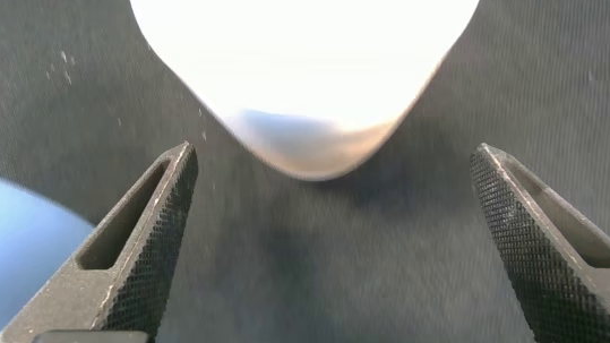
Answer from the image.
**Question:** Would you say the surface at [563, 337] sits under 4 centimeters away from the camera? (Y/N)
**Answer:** N.

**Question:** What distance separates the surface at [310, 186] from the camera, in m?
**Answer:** About 0.169 meters from the camera.

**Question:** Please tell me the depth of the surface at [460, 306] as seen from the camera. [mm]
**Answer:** Its depth is about 150 millimeters.

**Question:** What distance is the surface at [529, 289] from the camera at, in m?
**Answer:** It's about 0.096 meters away.

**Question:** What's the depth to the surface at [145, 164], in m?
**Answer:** 0.178 meters or so.

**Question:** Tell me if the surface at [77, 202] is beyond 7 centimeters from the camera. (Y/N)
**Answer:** Y.

